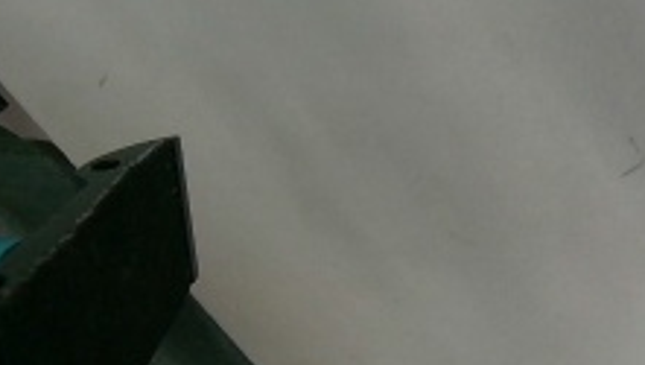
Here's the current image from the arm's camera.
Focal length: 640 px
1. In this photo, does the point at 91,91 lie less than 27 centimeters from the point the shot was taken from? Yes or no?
yes
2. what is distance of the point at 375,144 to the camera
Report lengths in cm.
Roughly 13.2 centimeters from the viewpoint.
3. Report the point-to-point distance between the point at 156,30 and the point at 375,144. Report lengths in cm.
Roughly 5.0 centimeters.
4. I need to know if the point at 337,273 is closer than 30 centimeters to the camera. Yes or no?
yes
